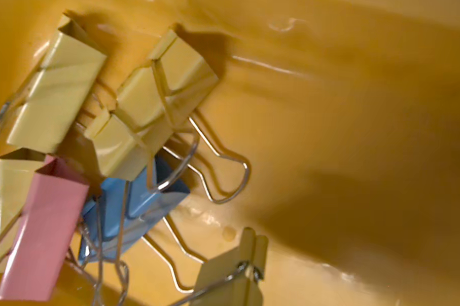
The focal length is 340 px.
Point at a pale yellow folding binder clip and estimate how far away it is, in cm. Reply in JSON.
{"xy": [46, 101], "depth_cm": 13.7}
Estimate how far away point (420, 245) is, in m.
0.118
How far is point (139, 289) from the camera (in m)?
0.161
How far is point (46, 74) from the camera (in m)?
0.132
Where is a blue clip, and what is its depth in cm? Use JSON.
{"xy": [148, 206], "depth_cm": 13.2}
